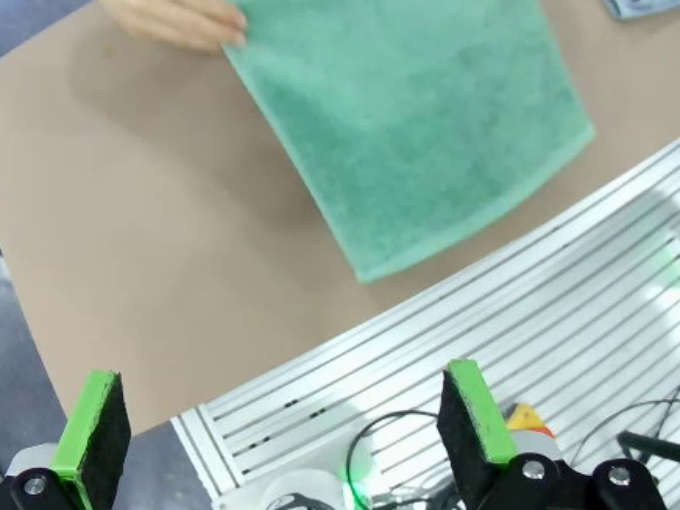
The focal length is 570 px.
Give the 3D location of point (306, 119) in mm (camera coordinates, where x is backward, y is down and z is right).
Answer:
(-546, -133, -32)

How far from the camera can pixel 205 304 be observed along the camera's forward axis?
0.674 meters

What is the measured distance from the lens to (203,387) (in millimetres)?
660

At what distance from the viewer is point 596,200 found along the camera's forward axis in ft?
2.709

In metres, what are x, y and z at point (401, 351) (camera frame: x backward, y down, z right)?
(-0.798, 0.138, 0.089)

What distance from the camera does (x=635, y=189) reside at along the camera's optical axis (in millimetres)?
828

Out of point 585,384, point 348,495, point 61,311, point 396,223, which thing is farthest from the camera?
point 585,384

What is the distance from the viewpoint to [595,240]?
81.8cm

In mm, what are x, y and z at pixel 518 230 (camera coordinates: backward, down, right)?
(-681, -29, 223)

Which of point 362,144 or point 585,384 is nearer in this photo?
point 362,144

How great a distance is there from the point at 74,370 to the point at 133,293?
13.1 cm

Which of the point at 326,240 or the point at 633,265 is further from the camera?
the point at 633,265

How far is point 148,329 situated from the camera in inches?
26.40

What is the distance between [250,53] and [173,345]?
362 mm

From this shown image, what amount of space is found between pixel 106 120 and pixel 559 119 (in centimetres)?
58.5

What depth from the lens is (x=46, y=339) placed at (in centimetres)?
66.9

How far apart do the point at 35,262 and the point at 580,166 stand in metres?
0.736

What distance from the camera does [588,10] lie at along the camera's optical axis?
723 millimetres

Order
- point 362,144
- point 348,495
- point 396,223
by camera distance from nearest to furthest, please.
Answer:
point 362,144
point 396,223
point 348,495

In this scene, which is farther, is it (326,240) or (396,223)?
(326,240)

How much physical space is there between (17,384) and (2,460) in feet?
0.885

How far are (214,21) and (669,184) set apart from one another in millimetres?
758

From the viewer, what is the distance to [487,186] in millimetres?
625
